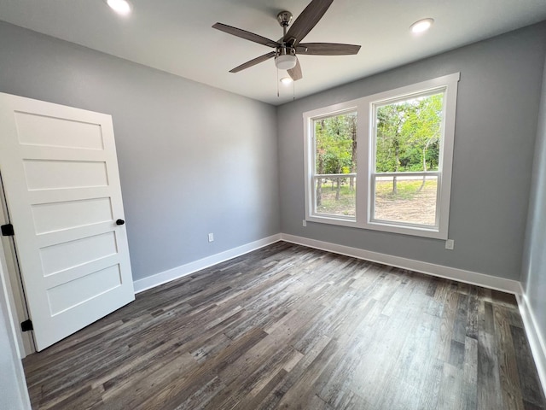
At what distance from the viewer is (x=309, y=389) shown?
139 cm

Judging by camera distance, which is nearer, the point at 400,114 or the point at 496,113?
the point at 496,113

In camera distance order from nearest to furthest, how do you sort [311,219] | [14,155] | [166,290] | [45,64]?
[14,155] < [45,64] < [166,290] < [311,219]

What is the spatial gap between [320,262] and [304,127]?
234cm

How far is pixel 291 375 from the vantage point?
4.91 feet

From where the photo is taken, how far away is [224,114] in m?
3.44

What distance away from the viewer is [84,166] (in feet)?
6.78

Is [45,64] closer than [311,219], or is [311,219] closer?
[45,64]

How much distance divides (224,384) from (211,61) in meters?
3.10

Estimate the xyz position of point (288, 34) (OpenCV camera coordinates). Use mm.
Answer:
(119, -1289, 1651)

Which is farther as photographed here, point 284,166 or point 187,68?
point 284,166

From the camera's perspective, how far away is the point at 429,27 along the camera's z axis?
2.05 metres

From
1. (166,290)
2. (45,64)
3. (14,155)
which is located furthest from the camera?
(166,290)

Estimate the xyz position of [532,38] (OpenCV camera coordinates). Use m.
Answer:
(2.46, -1.58, 2.06)

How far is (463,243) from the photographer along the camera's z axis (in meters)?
2.60

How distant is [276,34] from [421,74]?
6.15ft

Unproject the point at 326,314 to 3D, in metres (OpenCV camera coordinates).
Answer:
(0.52, 1.07, 2.12)

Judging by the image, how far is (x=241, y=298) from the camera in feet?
8.04

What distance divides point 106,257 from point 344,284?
2.66 m

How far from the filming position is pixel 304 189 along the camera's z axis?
411 cm

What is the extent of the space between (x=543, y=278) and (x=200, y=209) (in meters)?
3.52

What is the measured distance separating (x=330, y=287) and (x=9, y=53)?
3.76 meters

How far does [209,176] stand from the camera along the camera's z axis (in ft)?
10.9
